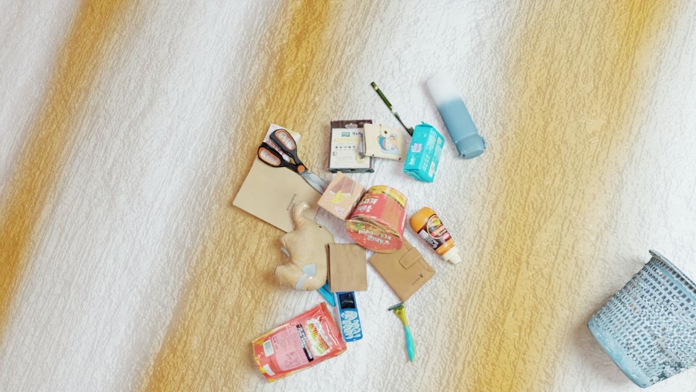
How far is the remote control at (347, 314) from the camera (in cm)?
117.7
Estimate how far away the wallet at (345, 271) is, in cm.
118.1
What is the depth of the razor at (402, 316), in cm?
113.9
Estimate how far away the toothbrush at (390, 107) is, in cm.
127.0
